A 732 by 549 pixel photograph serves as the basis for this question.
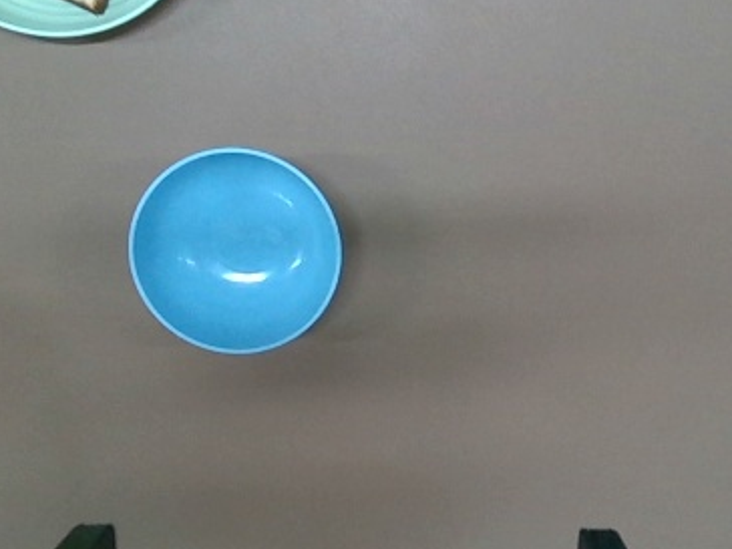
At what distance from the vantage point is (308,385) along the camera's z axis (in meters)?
0.578

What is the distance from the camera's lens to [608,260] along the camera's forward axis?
0.558m

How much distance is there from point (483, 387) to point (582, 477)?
0.362ft

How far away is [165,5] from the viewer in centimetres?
51.0

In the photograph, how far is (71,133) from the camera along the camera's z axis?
53.0 centimetres

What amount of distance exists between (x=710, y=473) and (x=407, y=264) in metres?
0.295

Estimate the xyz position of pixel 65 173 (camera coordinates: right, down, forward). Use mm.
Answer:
(-204, -69, 537)

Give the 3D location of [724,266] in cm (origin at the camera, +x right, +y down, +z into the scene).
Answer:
(26.4, -0.6, 56.1)

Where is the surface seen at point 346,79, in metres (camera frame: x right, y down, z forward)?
(-0.012, -0.132, 0.524)

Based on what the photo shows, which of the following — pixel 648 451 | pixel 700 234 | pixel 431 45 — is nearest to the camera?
pixel 431 45

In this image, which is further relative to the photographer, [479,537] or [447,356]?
[479,537]

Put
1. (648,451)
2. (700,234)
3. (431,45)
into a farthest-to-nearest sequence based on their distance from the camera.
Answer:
(648,451)
(700,234)
(431,45)

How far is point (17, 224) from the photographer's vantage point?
54.5 centimetres

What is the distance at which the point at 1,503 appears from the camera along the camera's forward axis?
1.960 feet

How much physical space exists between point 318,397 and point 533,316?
16.9 centimetres

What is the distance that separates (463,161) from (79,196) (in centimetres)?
26.5

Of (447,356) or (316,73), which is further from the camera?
(447,356)

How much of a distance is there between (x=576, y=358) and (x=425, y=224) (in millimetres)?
154

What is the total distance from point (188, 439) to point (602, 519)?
326mm

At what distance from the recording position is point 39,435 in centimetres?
58.4

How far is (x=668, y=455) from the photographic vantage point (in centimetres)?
59.8

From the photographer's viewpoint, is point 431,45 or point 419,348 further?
point 419,348

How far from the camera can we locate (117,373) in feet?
1.881
